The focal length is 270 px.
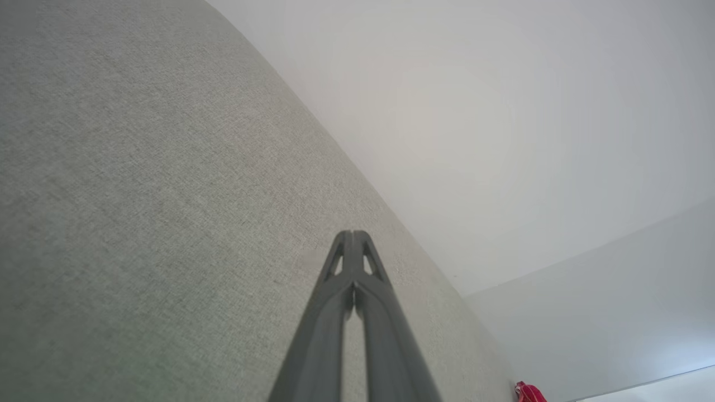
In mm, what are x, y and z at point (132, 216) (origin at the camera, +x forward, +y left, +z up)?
(155, 129, -13)

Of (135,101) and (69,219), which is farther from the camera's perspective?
(135,101)

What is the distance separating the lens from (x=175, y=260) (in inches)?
6.31

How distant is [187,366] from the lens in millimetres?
141

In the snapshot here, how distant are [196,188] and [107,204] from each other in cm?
5.2

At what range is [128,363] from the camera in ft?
0.410

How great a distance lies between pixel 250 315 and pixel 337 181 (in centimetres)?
20.1

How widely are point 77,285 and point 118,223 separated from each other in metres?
0.037

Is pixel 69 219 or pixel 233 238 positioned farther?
pixel 233 238

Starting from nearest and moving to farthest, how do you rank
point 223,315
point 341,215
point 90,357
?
point 90,357
point 223,315
point 341,215

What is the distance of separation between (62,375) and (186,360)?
5.1 cm

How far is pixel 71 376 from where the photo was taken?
0.358 ft

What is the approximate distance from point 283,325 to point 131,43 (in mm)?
262

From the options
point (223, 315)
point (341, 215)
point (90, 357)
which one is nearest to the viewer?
point (90, 357)

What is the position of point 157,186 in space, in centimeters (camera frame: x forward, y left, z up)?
(17.3, 12.8, 0.5)

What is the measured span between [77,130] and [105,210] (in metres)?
0.055

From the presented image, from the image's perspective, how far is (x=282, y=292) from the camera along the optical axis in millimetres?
200

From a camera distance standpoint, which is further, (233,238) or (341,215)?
(341,215)

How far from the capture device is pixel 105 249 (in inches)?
5.46

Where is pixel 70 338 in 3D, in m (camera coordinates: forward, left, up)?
(0.114, 0.128, -0.065)

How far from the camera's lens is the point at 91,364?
116 millimetres

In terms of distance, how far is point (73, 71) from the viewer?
17.1cm

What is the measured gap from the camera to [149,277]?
5.81 inches
